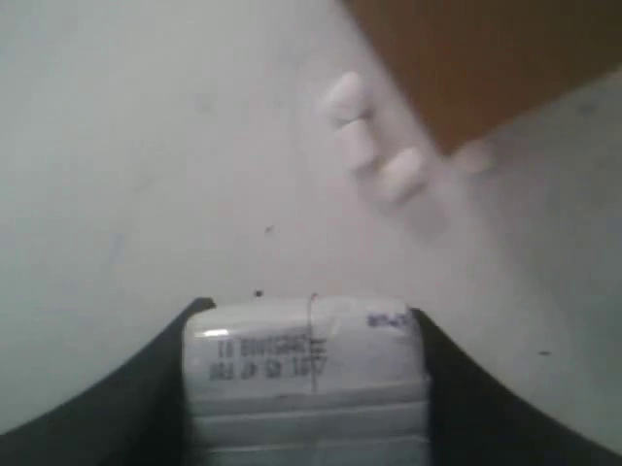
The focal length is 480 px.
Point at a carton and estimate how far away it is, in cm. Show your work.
Location: (306, 364)
Opposite edges: (183, 380), (429, 380)
Apparent size = 429 - 183 = 246 px
Physical size ~ 4.1 cm
Distance = focal length * physical size / apparent size = 480 * 4.1 / 246 = 8.0 cm
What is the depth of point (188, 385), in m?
0.079
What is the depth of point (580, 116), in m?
0.345
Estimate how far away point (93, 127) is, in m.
0.327
